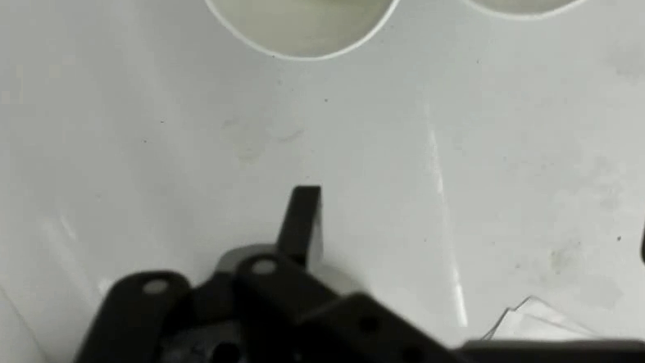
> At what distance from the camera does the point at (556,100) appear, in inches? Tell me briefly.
Close to 15.6 inches.
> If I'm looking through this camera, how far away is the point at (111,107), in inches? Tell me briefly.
Roughly 17.6 inches.
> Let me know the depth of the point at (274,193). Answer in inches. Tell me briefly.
Depth: 18.4 inches.
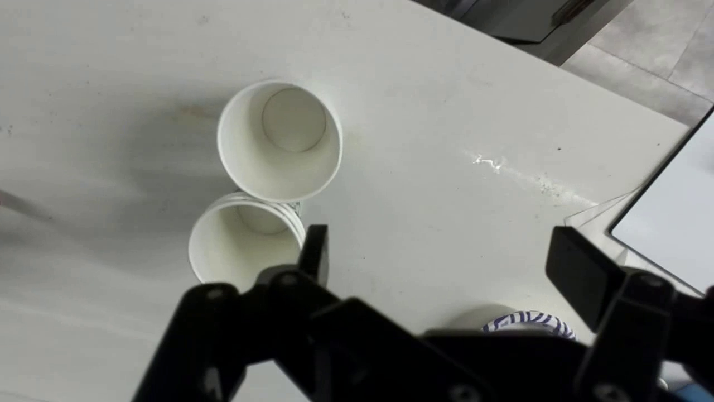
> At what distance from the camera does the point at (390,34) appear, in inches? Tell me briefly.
Close to 15.7 inches.
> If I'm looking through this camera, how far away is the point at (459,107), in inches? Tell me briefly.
Roughly 16.8 inches.
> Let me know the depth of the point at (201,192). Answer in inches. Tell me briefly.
Depth: 17.4 inches.
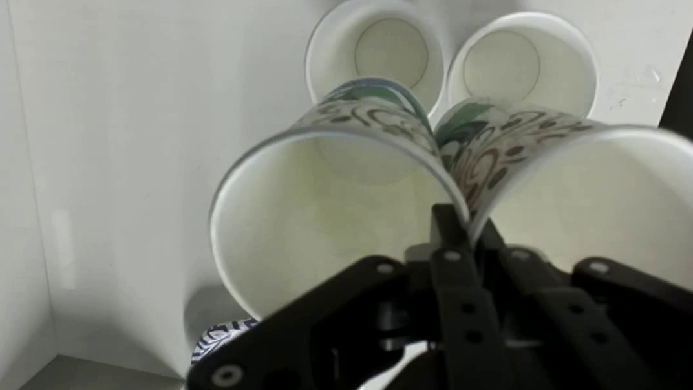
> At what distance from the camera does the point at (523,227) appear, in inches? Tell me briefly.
Close to 8.7 inches.
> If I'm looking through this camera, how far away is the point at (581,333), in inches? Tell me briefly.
Roughly 3.5 inches.
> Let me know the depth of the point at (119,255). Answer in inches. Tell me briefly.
Depth: 21.3 inches.
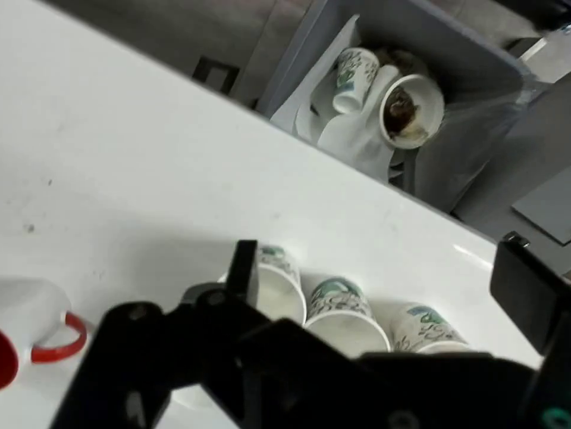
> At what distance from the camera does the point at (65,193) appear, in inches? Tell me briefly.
Close to 19.6 inches.
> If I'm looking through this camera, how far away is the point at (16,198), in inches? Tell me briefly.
Roughly 19.8 inches.
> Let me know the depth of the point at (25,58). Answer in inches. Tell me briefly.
Depth: 18.0 inches.
